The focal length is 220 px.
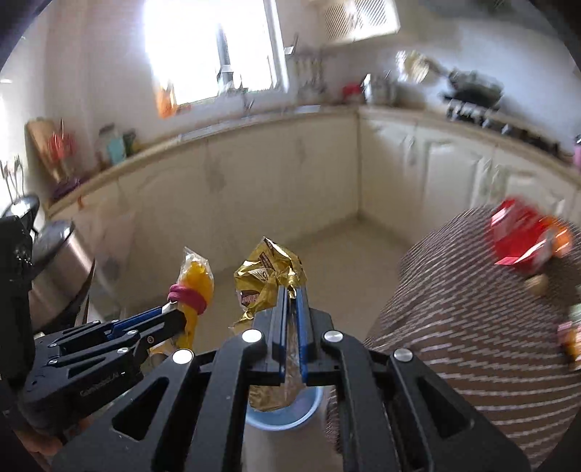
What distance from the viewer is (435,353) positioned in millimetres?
129

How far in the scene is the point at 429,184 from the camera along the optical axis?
36.18 inches

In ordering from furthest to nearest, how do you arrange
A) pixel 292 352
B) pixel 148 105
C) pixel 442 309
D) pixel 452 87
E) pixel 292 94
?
pixel 292 94, pixel 148 105, pixel 452 87, pixel 442 309, pixel 292 352

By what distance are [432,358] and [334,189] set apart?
1.242m

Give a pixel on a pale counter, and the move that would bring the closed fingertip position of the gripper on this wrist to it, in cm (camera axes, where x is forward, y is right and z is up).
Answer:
(232,125), offset (75.5, -25.3, 52.8)

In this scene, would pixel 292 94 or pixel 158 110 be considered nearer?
pixel 158 110

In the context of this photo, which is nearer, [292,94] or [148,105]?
[148,105]

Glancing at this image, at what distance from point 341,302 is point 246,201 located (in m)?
0.662

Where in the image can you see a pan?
(472, 91)

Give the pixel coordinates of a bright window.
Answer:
(211, 47)

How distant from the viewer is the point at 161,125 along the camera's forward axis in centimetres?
112.5

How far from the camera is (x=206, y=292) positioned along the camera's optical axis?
7.03 inches

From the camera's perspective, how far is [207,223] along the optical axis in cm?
102.0

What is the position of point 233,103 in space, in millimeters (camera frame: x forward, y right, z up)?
(1266, -373, 882)

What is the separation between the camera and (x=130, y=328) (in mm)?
114

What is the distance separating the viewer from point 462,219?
271 mm

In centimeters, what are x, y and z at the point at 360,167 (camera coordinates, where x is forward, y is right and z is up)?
(131.9, 44.2, 43.4)

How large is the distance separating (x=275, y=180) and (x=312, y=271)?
1.704ft

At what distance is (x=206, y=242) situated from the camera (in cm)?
106.1

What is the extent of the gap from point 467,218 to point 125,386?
415mm
